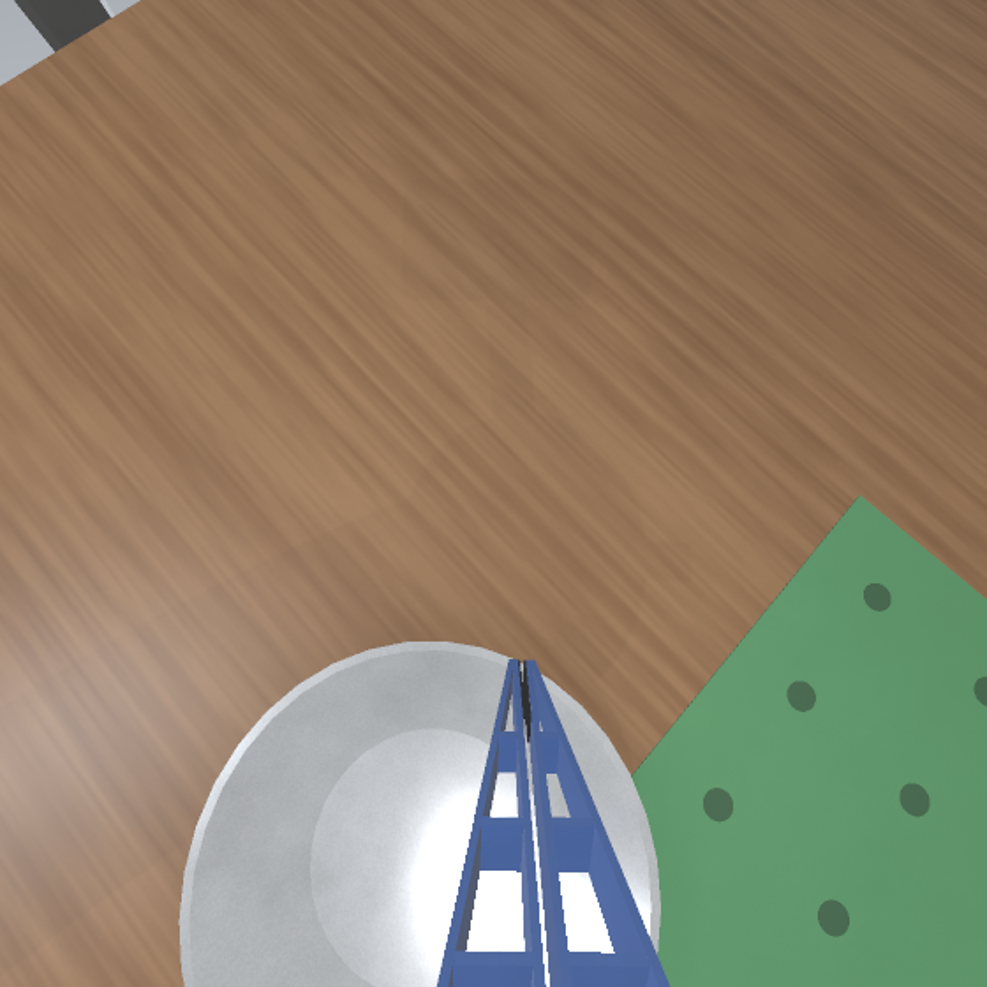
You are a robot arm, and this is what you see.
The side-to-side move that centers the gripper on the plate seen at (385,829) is 0.046 m to the left.
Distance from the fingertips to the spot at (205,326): 0.200 m.
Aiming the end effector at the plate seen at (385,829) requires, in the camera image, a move down.
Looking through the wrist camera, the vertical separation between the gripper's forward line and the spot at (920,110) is 0.194 m up.
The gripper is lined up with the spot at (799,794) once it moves 0.104 m to the right and 0.070 m down.
